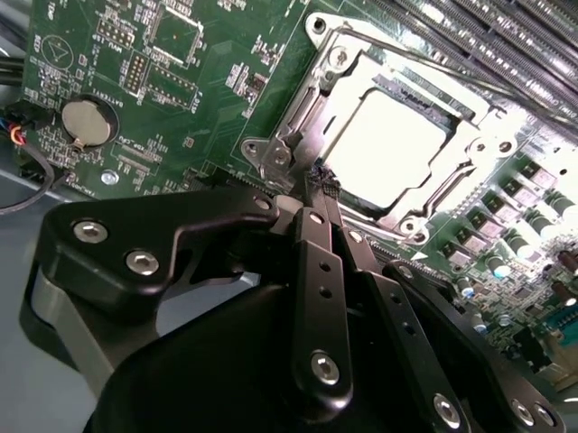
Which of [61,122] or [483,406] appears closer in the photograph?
[483,406]

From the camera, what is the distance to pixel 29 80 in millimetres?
147

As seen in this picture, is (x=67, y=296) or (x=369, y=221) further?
(x=369, y=221)

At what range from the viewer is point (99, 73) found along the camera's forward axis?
0.144m

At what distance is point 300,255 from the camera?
3.69 inches

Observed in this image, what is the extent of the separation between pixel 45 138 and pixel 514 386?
195 millimetres

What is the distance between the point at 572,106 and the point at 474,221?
0.198 feet

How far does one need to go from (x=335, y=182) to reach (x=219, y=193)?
6.3cm

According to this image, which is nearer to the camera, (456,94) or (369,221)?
(456,94)

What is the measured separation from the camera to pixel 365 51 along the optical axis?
13.0 centimetres

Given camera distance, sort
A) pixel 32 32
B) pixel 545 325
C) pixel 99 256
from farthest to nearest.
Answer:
pixel 545 325, pixel 32 32, pixel 99 256

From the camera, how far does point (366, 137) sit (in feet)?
0.478

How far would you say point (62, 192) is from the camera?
17.0cm

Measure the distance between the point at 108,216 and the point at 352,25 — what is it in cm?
10.6

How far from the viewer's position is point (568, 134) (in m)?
0.147

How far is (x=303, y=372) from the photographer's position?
0.061 metres

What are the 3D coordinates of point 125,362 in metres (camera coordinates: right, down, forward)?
(-0.027, 0.024, 0.058)

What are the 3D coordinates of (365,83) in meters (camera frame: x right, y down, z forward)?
(0.029, -0.050, 0.135)

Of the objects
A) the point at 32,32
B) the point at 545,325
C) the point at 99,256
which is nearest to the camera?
the point at 99,256

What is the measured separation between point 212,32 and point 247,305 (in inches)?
4.18

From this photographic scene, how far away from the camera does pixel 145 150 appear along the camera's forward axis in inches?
6.33

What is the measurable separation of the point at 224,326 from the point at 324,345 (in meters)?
0.020

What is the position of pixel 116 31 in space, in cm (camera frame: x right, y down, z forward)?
(-6.6, -7.0, 13.5)
